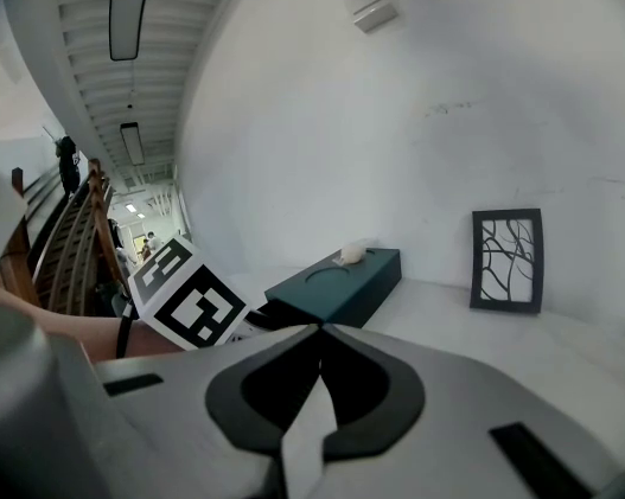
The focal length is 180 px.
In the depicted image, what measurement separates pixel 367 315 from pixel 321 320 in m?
0.100

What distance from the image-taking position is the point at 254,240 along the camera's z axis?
0.846 metres

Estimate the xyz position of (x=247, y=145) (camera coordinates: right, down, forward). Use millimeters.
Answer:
(-270, -421, 638)

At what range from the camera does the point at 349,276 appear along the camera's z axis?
0.293m

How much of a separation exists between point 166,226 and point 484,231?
17.158 feet

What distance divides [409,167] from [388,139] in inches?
2.72

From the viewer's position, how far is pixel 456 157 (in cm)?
21.8

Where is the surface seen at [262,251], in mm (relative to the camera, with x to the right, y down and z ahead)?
(-231, 13, 816)

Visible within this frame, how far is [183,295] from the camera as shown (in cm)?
10.8

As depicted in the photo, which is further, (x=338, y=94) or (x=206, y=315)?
(x=338, y=94)

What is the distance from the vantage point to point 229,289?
134mm

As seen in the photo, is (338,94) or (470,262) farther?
(338,94)

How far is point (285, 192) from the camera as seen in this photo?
557 millimetres

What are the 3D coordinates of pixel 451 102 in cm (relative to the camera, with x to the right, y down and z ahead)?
(22.2, -23.1, 18.5)

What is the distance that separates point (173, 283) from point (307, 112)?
477 millimetres

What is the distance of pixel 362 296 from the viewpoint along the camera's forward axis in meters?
0.255

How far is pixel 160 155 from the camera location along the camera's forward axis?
2359 mm

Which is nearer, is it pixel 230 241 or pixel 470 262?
pixel 470 262

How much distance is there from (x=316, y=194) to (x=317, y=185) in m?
0.026

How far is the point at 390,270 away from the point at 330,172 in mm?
266

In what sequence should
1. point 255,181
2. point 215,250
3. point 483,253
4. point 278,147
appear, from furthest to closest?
point 215,250, point 255,181, point 278,147, point 483,253

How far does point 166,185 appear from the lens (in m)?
3.197

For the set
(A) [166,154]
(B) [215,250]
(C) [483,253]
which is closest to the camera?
(C) [483,253]
